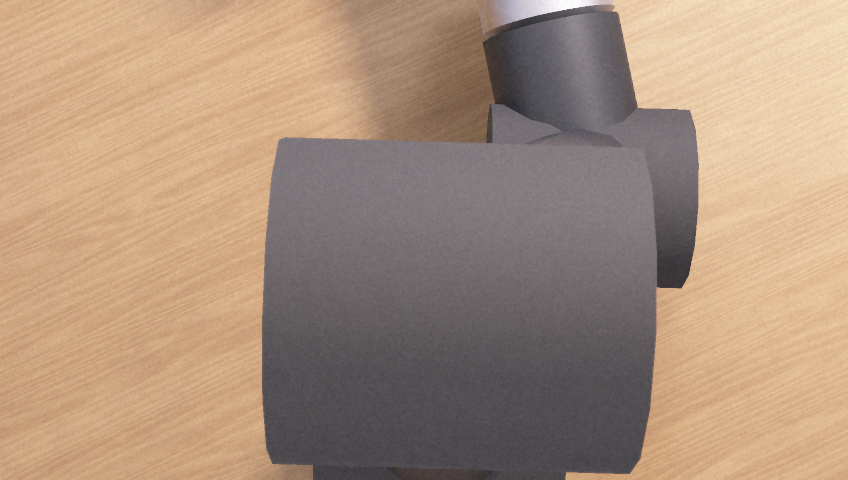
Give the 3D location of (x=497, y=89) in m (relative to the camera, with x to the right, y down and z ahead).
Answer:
(0.030, -0.061, 0.627)

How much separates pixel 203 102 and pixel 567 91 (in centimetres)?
18.4

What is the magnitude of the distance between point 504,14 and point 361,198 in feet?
1.008

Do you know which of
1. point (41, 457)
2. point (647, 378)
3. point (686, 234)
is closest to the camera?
point (647, 378)

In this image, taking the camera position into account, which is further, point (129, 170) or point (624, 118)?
point (129, 170)

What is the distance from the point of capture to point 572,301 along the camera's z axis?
1.031ft

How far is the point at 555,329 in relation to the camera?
1.029ft

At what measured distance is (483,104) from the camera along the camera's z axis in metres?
0.704

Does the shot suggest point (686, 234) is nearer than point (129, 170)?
Yes

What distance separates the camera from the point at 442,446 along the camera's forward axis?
32.9 centimetres

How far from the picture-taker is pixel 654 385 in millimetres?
688

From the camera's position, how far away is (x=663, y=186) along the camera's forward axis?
0.599 meters

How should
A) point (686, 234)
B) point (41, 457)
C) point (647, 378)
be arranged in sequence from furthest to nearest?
1. point (41, 457)
2. point (686, 234)
3. point (647, 378)

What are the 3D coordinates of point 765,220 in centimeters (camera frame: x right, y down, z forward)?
(15.4, -0.9, 69.8)

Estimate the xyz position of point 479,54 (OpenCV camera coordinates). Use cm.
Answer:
(2.5, -8.5, 70.7)

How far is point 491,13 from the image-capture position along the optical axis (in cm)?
62.0

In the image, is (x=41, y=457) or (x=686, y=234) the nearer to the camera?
(x=686, y=234)

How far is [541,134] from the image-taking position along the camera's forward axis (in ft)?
1.988

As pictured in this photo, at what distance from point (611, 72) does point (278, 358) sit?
32.7 centimetres

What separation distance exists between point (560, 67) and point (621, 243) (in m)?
0.298

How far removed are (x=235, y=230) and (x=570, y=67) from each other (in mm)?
180

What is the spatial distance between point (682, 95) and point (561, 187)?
39.5 cm

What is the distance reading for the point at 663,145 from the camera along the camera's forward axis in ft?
1.982
